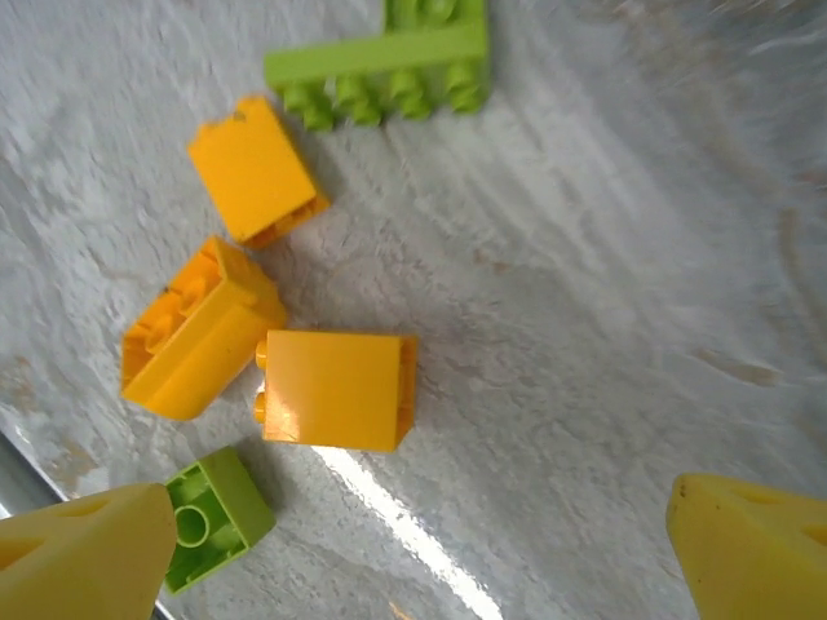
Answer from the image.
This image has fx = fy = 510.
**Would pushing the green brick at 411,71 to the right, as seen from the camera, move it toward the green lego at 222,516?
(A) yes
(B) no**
(B) no

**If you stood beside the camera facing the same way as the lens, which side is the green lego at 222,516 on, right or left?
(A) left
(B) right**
(A) left

